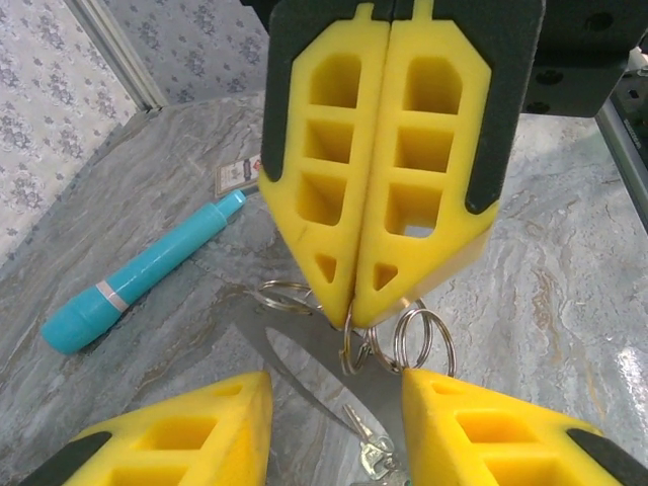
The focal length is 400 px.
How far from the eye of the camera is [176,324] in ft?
1.233

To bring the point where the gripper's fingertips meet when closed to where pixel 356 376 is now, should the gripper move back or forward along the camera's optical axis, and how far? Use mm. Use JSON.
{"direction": "forward", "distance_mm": 204}

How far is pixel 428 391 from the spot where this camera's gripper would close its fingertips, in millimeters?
25

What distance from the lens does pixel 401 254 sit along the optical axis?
7.9 cm

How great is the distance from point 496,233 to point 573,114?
0.240 m

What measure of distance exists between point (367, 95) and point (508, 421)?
6.6cm

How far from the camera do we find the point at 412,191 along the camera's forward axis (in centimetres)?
7.9

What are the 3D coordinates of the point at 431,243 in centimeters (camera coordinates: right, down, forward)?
(2.0, 0.0, 7.7)

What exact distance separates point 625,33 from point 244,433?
12.0 cm

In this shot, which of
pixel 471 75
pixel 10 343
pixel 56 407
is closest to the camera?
pixel 471 75

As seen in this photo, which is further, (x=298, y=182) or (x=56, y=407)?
(x=56, y=407)

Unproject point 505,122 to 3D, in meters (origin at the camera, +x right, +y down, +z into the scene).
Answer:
(0.031, -0.022, 0.070)

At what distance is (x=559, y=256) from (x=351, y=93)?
0.290 m

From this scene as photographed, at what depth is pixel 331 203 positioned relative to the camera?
0.310ft

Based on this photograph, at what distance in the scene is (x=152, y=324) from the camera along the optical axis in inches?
15.12

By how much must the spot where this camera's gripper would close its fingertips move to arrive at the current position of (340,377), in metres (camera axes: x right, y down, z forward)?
(0.008, 0.066, 0.207)

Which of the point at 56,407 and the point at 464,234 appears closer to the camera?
the point at 464,234

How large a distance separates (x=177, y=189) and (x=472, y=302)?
397 millimetres

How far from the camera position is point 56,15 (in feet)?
2.072

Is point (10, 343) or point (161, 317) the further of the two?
point (10, 343)

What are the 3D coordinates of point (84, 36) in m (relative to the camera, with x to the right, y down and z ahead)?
(-0.422, -0.357, 0.678)

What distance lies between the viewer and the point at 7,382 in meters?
0.387

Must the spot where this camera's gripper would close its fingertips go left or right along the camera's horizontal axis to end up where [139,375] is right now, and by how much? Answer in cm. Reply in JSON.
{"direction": "left", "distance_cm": 17.0}

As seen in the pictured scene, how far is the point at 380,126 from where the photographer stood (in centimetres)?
7.7

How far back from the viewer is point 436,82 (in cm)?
7.8

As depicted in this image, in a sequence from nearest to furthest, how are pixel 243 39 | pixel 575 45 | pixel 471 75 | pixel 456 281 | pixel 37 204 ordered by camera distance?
pixel 471 75 → pixel 575 45 → pixel 456 281 → pixel 37 204 → pixel 243 39

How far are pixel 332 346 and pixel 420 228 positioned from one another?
232 millimetres
